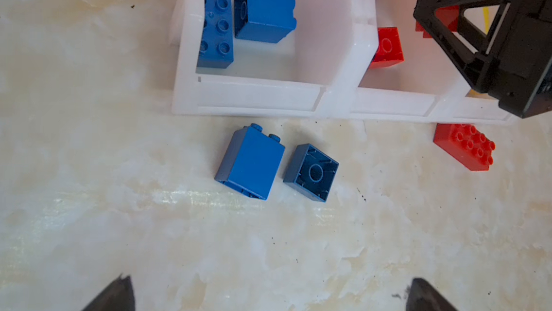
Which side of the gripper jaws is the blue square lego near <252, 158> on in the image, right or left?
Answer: left
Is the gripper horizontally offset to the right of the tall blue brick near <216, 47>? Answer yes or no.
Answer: yes
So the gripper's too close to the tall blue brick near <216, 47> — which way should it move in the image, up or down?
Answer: down
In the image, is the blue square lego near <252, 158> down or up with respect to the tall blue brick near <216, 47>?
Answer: down
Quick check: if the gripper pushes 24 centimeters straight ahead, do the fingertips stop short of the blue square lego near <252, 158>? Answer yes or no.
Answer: no
